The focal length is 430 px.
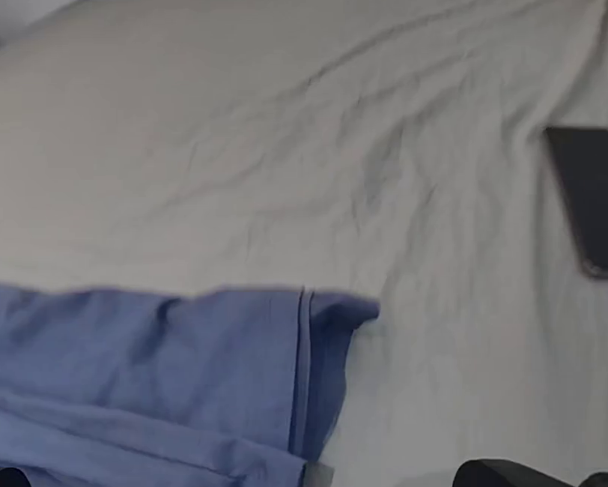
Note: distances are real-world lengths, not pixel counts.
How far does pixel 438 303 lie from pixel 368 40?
0.395m

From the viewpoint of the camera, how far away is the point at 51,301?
0.901 feet

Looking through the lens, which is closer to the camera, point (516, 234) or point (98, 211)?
point (516, 234)

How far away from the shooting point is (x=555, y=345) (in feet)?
0.717

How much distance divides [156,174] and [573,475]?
0.401m

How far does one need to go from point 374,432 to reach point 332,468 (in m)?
0.028

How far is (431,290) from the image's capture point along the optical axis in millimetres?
257

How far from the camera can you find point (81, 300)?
0.903 feet

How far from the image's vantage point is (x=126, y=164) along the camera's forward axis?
41.5cm

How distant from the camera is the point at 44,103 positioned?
2.022 feet

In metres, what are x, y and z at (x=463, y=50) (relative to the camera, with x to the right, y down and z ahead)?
(0.196, -0.230, 0.464)

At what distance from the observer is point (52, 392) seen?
0.224 m

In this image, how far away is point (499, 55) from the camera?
0.448 metres

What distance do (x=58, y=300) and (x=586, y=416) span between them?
1.147 feet

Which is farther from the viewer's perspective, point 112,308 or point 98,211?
point 98,211

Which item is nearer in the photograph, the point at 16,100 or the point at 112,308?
the point at 112,308

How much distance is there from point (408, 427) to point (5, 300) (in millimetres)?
311

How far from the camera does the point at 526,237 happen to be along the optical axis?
0.892 feet

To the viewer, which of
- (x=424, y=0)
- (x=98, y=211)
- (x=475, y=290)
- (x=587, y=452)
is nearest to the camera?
(x=587, y=452)

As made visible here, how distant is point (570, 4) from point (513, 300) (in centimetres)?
62.4

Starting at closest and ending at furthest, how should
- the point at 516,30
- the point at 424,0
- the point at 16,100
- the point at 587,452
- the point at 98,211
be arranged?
the point at 587,452
the point at 98,211
the point at 516,30
the point at 424,0
the point at 16,100

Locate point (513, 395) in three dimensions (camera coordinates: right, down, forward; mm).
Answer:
(115, 78, 205)

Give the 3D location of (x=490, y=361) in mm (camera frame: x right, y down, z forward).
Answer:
(106, 63, 220)
